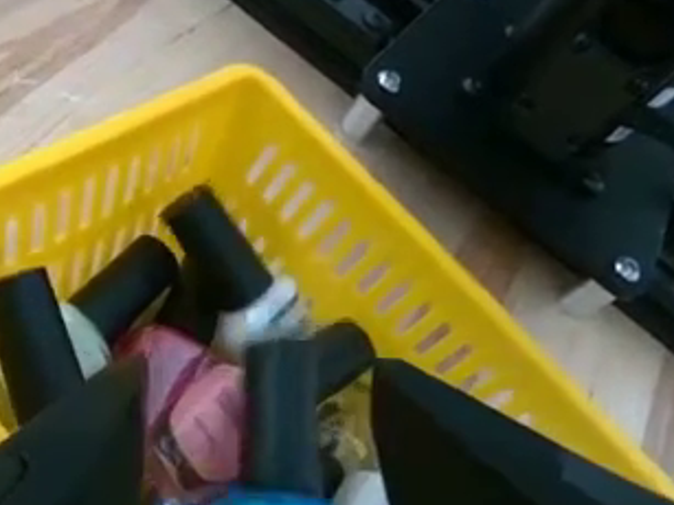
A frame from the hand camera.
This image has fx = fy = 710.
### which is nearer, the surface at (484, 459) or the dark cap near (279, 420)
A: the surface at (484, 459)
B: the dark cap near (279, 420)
A: the surface at (484, 459)

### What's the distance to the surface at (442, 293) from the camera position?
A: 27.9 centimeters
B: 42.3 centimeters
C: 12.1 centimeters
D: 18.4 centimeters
D: 18.4 centimeters

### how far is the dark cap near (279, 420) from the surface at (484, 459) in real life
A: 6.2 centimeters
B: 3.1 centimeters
A: 6.2 centimeters

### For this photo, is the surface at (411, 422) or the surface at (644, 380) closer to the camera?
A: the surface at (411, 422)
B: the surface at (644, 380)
A: the surface at (411, 422)

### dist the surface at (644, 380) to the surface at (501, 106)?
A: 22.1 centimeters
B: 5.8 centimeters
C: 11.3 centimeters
C: 11.3 centimeters

